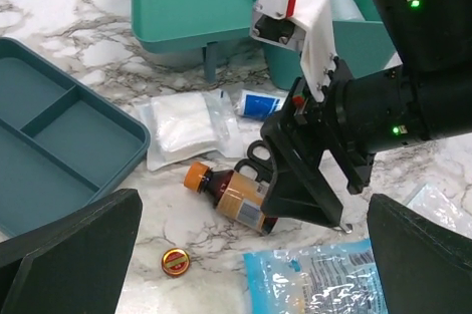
### To guide a person at the camera from the brown bottle at (x=238, y=195) to the small packet at (x=314, y=294), do I say go left or right?
right

### A person stands in front of the camera, facing it. Which of their hands, right or left, is farther from the dark teal compartment tray at (x=37, y=146)?
left

### In a copy of this image mirrored left-to-right, is the brown bottle at (x=238, y=195) to the left or right of the small packet at (x=314, y=294)?
right

### Which has less clearance from the photo's top edge, the brown bottle at (x=238, y=195) or the small packet at (x=314, y=294)?
the brown bottle

### Does the dark teal compartment tray at (x=37, y=146) lie within pixel columns 0 to width / 2?
yes

